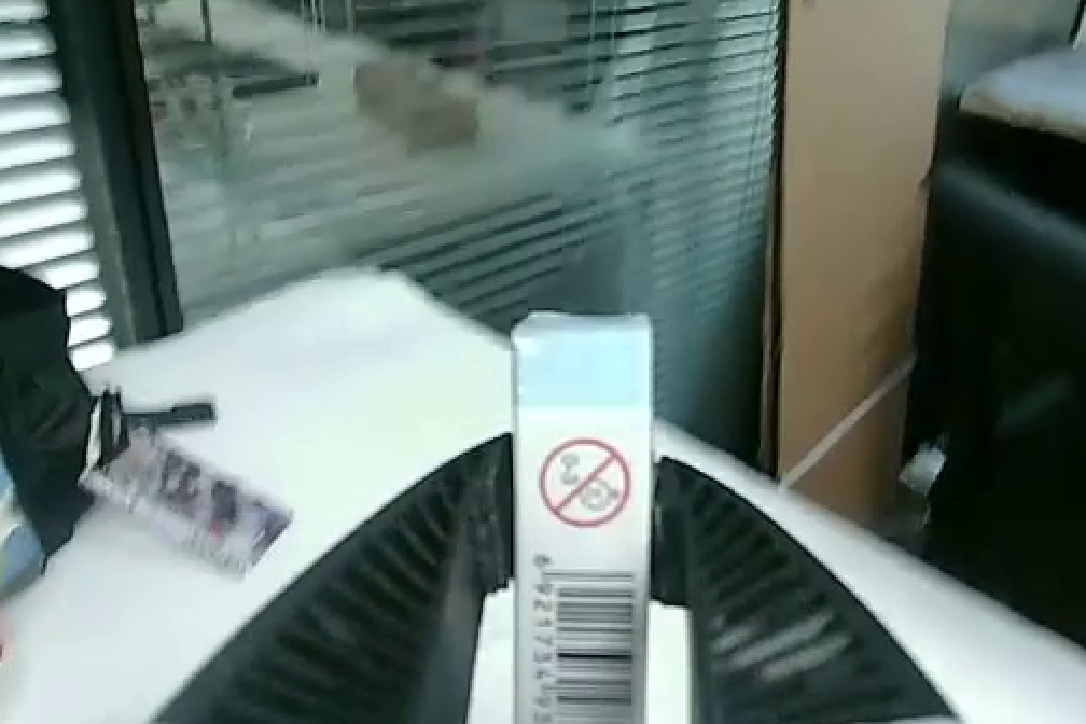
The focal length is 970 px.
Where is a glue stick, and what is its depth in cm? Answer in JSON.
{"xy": [580, 664], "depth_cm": 13.4}
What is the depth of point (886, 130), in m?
1.422
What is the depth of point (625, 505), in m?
0.128
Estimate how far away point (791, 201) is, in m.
1.260
